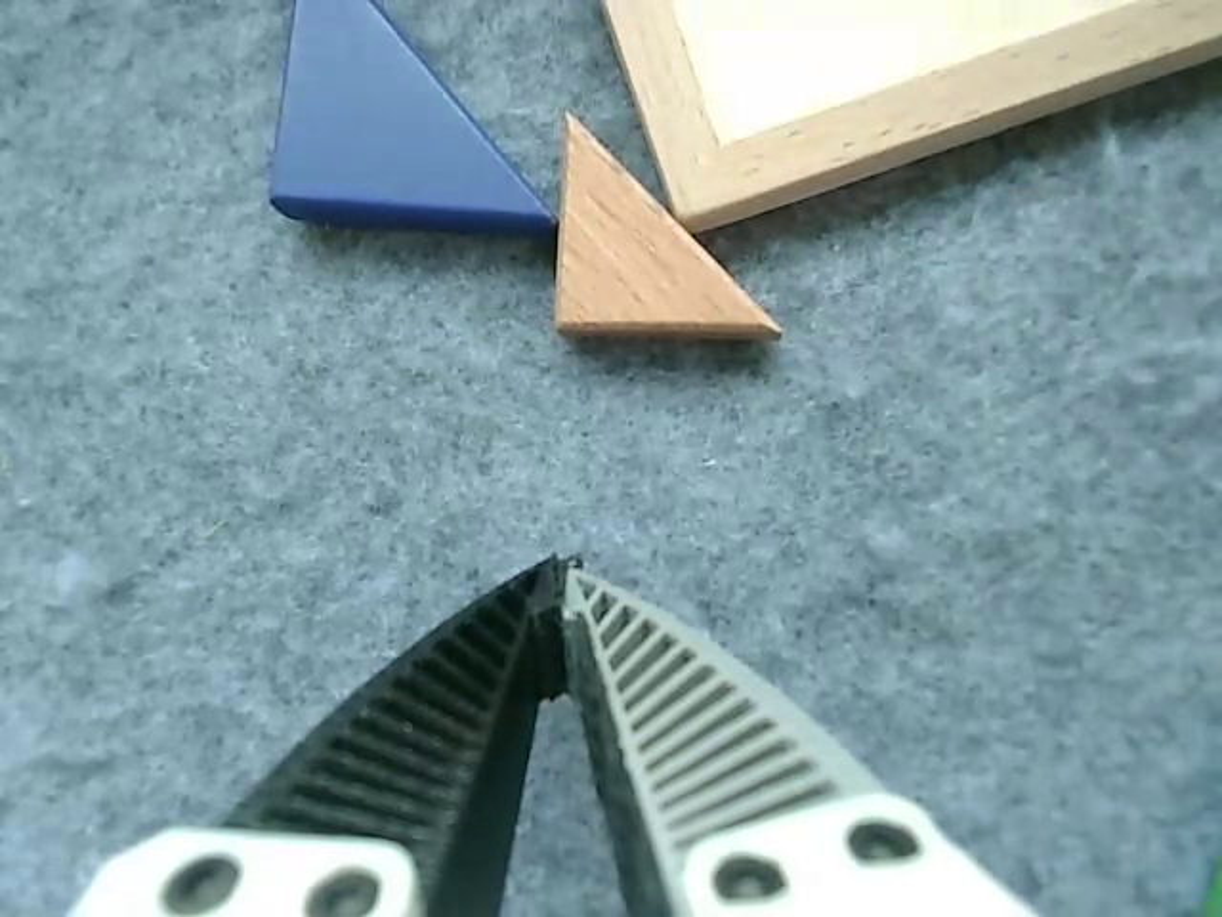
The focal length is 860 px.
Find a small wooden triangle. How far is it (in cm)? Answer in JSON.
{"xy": [636, 268], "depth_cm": 13.0}
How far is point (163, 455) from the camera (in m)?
0.15
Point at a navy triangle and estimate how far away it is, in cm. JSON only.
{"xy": [380, 127], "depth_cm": 13.7}
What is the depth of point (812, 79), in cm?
13.6
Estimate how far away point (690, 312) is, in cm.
12.8
